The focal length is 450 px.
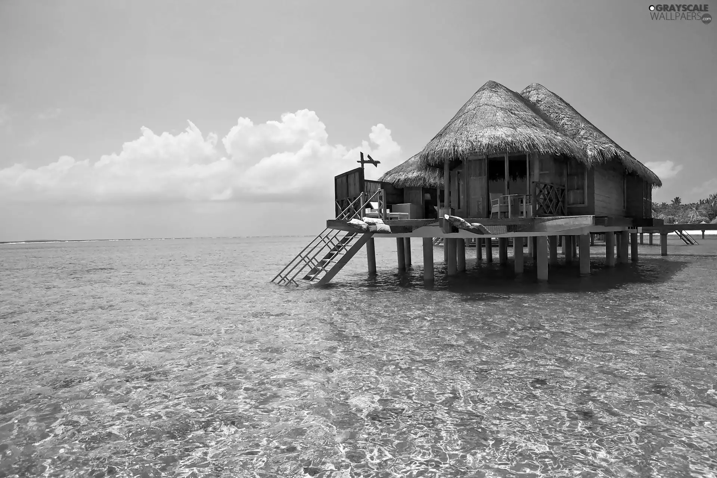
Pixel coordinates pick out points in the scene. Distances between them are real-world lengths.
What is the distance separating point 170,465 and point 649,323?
8.07m

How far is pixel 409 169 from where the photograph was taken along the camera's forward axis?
19250 millimetres

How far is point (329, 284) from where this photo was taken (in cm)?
1474

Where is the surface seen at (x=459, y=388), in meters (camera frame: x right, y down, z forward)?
(1.16, 1.71, 5.19)

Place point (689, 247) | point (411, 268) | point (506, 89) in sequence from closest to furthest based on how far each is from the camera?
point (506, 89)
point (411, 268)
point (689, 247)

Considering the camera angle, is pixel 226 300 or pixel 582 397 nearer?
pixel 582 397

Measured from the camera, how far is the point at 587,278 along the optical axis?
14.5 metres

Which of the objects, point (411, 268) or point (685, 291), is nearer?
point (685, 291)

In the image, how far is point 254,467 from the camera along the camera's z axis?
12.0 ft

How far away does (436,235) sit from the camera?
13.0 m

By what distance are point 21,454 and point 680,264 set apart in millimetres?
22928

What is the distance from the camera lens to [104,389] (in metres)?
5.55

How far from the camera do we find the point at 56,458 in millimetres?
3881

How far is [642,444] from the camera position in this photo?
3809 mm

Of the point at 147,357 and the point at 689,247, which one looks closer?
the point at 147,357

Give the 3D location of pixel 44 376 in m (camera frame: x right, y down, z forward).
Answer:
(-4.25, 1.86, 6.12)

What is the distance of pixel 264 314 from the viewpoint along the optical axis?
1016 cm

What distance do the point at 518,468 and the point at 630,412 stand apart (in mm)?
1668

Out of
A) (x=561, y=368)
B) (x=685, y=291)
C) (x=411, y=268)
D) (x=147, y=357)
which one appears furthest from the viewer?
(x=411, y=268)

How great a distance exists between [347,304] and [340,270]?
894 centimetres

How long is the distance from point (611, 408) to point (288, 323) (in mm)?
5972

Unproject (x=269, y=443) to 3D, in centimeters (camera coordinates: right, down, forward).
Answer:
(-80, 183, 406)

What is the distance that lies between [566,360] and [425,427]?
282 centimetres
